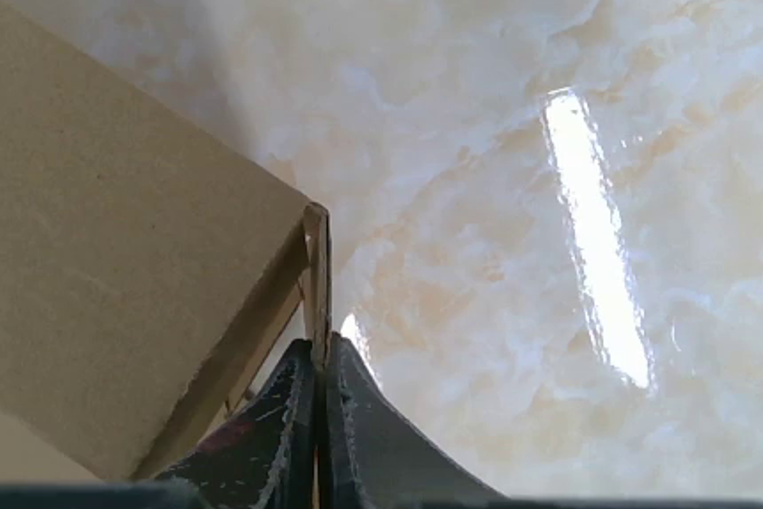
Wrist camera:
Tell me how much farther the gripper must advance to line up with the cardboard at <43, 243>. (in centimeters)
The approach-axis offset between the TCP and the cardboard at <43, 243> is 1.2cm.
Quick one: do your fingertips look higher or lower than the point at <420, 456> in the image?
The fingertips are higher in the image.
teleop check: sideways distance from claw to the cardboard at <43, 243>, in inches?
The left/right displacement of the cardboard at <43, 243> relative to the tool tip is 2.2in left.
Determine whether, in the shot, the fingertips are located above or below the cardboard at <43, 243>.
The fingertips appear below the cardboard at <43, 243> in the shot.
